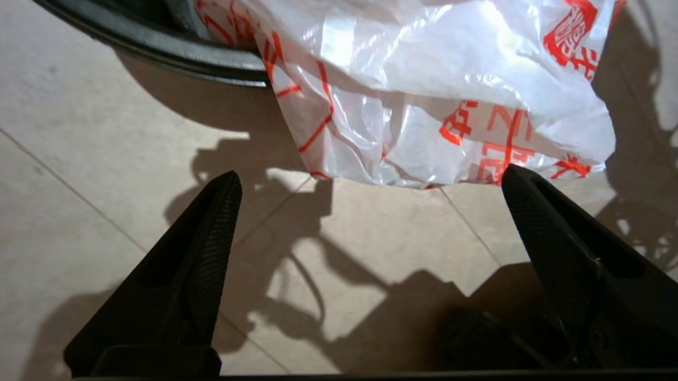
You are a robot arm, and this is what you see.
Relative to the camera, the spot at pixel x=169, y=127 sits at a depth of 37.1 centimeters.
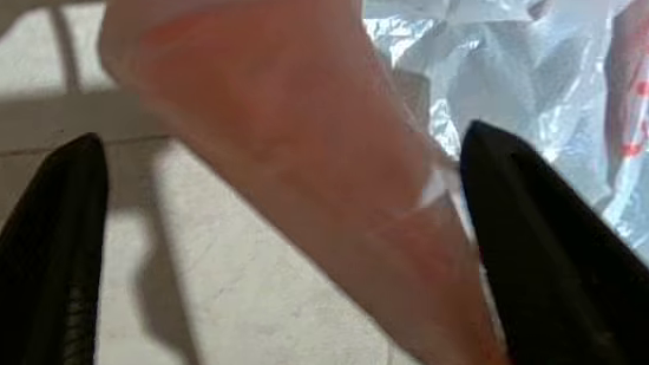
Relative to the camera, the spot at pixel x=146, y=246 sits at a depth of 45.6 centimeters.
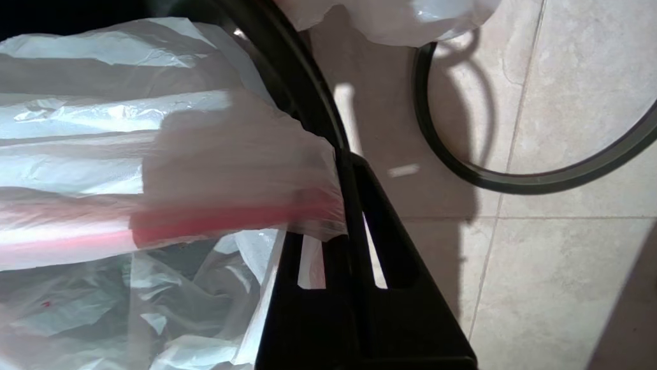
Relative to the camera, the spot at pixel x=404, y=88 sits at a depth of 41.2 centimeters.
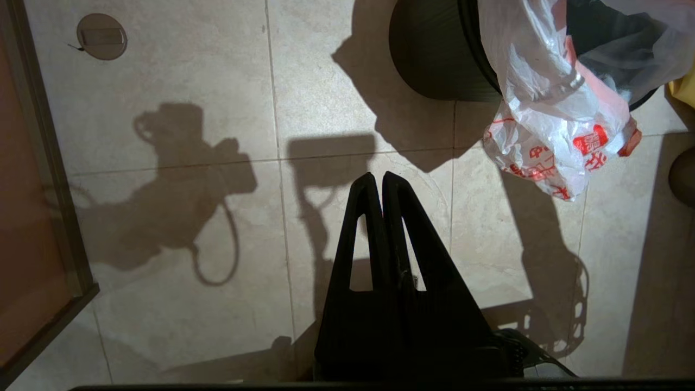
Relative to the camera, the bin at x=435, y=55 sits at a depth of 41.5 centimeters.
